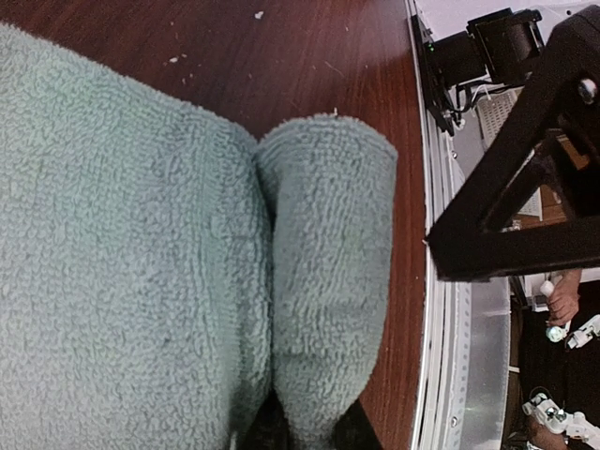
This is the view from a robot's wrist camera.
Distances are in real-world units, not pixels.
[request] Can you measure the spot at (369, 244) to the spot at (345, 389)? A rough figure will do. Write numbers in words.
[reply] four centimetres
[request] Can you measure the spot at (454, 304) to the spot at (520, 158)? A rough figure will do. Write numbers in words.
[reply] twenty-two centimetres
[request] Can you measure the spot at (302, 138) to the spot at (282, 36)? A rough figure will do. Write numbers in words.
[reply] ten centimetres
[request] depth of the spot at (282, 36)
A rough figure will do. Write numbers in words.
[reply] fourteen centimetres
